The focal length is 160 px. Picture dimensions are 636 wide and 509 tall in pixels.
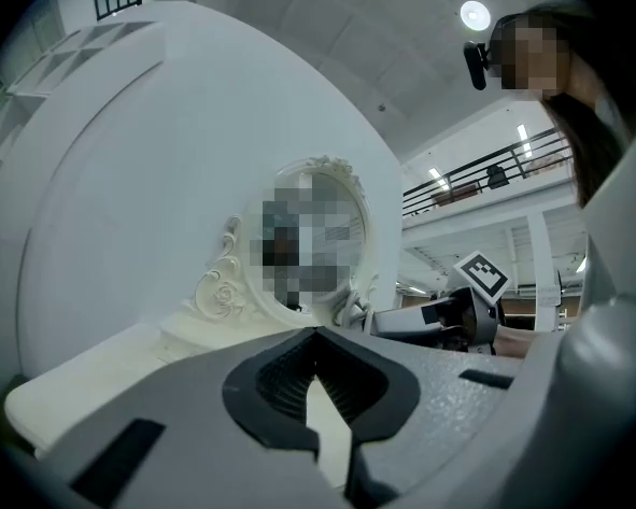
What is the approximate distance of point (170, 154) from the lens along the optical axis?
0.381 metres

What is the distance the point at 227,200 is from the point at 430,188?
3.802 metres

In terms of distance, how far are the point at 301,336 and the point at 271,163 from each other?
622mm

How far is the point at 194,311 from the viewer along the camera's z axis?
374 mm

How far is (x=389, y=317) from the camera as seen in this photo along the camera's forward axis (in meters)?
0.160

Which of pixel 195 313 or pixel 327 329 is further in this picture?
pixel 195 313

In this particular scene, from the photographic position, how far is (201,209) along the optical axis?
1.404ft

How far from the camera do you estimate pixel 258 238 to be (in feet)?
1.619

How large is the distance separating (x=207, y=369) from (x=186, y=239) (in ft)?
1.633

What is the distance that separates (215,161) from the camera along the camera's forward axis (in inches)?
17.87

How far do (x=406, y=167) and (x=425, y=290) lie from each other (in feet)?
13.879

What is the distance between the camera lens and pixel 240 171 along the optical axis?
1.608 ft

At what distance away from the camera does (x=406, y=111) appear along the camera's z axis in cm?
302.3

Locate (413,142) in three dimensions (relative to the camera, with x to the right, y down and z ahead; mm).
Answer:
(2558, -2927, 3428)

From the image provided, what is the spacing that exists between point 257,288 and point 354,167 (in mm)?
725

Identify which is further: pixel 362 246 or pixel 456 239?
pixel 456 239

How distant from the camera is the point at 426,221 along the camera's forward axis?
262.6 centimetres

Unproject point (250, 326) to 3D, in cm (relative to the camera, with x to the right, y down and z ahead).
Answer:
(-20.3, 22.0, 44.7)

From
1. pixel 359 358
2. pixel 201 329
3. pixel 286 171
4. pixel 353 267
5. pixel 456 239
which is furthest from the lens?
pixel 456 239

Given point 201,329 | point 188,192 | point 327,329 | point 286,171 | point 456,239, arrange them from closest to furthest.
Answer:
1. point 327,329
2. point 201,329
3. point 188,192
4. point 286,171
5. point 456,239

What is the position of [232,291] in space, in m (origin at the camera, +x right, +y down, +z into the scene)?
(-0.242, 0.106, 0.426)

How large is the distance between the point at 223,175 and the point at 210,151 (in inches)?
4.70

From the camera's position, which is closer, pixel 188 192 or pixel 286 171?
pixel 188 192
